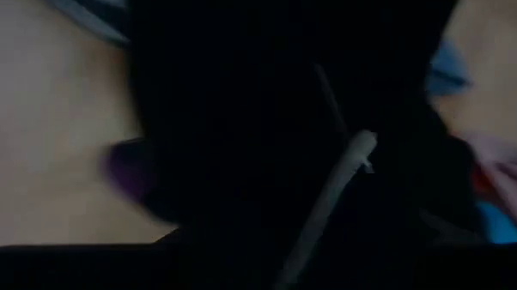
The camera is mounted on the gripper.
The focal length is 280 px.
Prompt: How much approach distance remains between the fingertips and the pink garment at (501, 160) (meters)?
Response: approximately 0.152 m

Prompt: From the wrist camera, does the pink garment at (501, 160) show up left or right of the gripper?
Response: right

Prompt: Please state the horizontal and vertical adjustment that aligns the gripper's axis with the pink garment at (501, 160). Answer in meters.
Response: right 0.211 m / down 0.058 m

